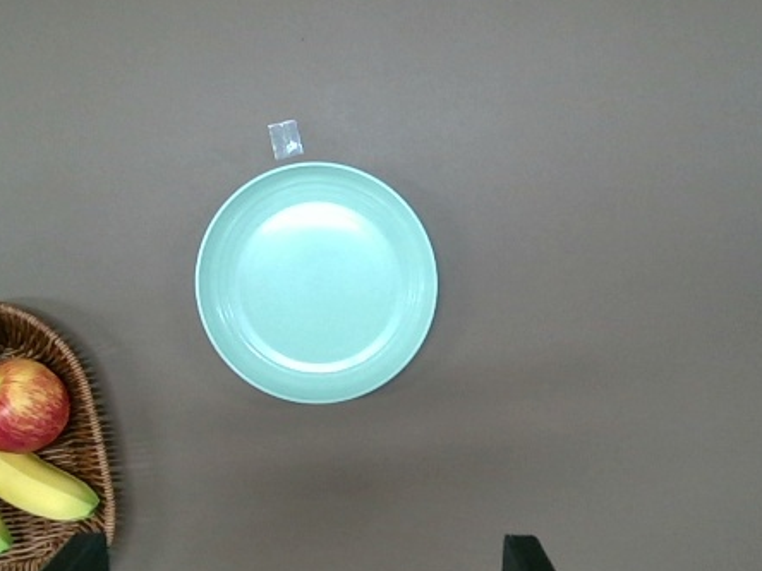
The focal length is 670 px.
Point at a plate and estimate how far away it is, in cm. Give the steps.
Location: (316, 264)
Opposite edges: (196, 282), (436, 282)
Apparent size = 436 - 196 = 240 px
Real size ≈ 19.7 cm
Distance from the camera = focal length · real size / apparent size = 670 · 19.7 / 240 = 55.0 cm
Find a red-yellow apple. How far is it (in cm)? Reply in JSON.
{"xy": [14, 410], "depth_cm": 50.6}
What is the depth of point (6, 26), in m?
0.555
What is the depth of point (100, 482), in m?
0.555
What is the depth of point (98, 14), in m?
0.552
